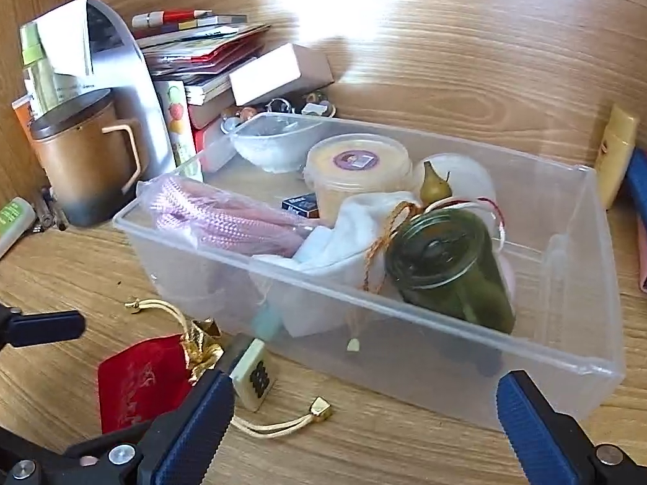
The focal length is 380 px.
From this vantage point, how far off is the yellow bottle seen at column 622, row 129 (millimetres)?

~255 mm.

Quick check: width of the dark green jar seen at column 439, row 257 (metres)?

~0.044 m.

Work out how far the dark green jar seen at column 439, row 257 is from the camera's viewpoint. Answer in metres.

~0.133 m.

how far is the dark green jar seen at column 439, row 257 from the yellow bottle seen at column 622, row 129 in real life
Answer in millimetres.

~260 mm.

